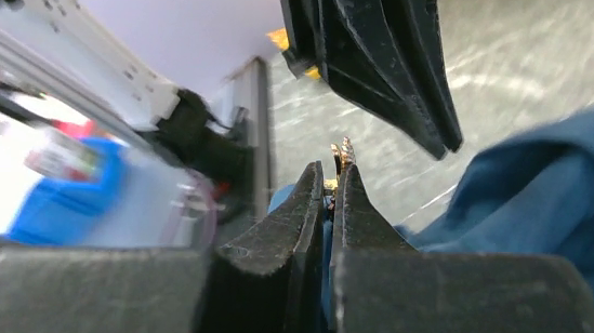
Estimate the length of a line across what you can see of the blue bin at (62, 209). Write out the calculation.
Real size ≈ 12.1 cm
Edges: (50, 179), (97, 220)
Size in pixels = √((97 − 50)² + (220 − 179)²) = 62 px
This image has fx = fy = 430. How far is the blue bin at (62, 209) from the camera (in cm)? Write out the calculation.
Depth = focal length × real size / size in pixels = 430 × 12.1 / 62 = 83.9 cm
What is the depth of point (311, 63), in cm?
23.9
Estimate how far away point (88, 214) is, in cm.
85.8
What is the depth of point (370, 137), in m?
0.479
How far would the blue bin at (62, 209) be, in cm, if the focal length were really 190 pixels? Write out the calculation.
Depth = focal length × real size / size in pixels = 190 × 12.1 / 62 = 37.1 cm
